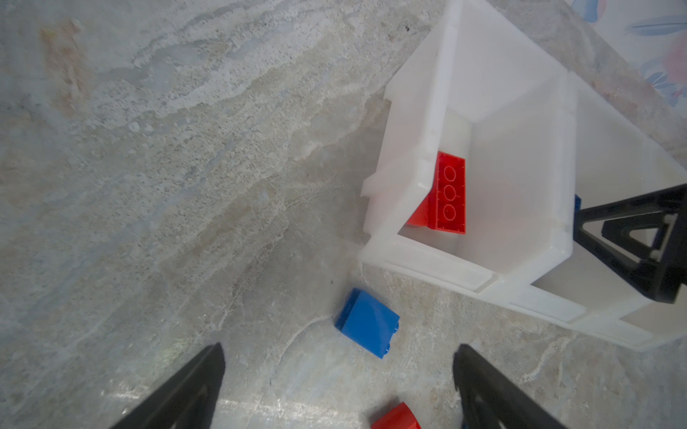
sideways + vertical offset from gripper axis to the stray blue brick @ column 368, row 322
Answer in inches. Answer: Move the gripper 0.8 inches right and 2.1 inches down.
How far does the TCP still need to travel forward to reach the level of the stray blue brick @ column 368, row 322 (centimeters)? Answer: I'd say 5.9 centimeters.
